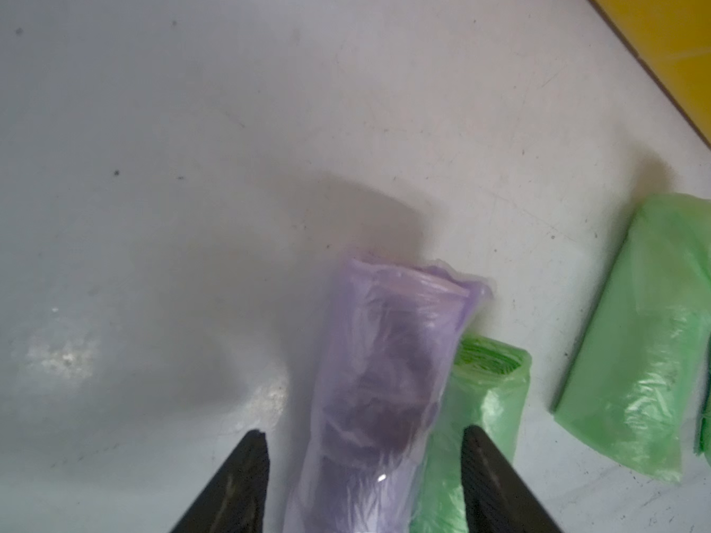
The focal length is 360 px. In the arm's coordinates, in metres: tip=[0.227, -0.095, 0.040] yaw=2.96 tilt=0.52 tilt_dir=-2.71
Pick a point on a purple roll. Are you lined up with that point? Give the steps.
Purple roll: pixel (400, 316)
Spot straight below the gripper: (354, 437)
Error right in the image ≈ 0.014 m
Error up in the image ≈ 0.030 m
Image right, in the arm's axes = (cos(yaw), sin(yaw)) = (cos(2.96), sin(2.96)) = (-0.984, 0.181)
Image up, in the arm's axes = (-sin(yaw), cos(yaw)) = (-0.181, -0.984)
Move = error right × image right + error up × image up = 0.014 × (-0.984, 0.181) + 0.030 × (-0.181, -0.984) = (-0.019, -0.027) m
New position = tip + move = (0.227, -0.095) + (-0.019, -0.027) = (0.208, -0.122) m
Length of the move = √((-0.019)² + (-0.027)²) = 0.033 m
Lined up (within 0.02 m)? 0.033 ≥ 0.02, so no
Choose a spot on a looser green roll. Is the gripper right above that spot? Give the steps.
Looser green roll: pixel (701, 257)
Spot straight below the gripper: (354, 437)
Error right in the image ≈ 0.148 m
Error up in the image ≈ 0.034 m
Image right, in the arm's axes = (cos(yaw), sin(yaw)) = (cos(2.96), sin(2.96)) = (-0.984, 0.181)
Image up, in the arm's axes = (-sin(yaw), cos(yaw)) = (-0.181, -0.984)
Move = error right × image right + error up × image up = 0.148 × (-0.984, 0.181) + 0.034 × (-0.181, -0.984) = (-0.152, -0.007) m
New position = tip + move = (0.227, -0.095) + (-0.152, -0.007) = (0.075, -0.102) m
Length of the move = √((-0.152)² + (-0.007)²) = 0.152 m
Lined up (within 0.02 m)? 0.152 ≥ 0.02, so no
